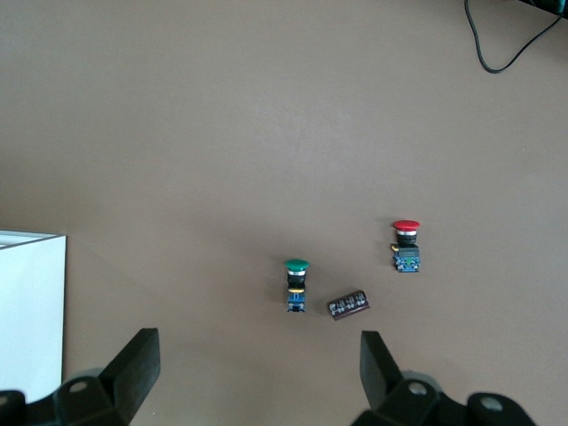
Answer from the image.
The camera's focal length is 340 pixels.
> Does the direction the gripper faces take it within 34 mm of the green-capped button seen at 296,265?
No.
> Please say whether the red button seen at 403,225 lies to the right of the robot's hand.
Yes.
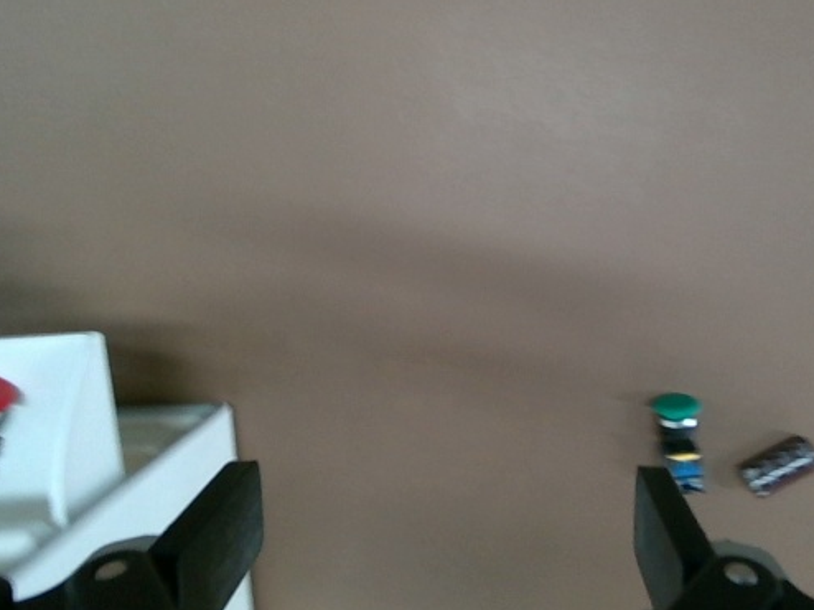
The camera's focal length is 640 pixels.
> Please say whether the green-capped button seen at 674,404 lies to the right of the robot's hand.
Yes.
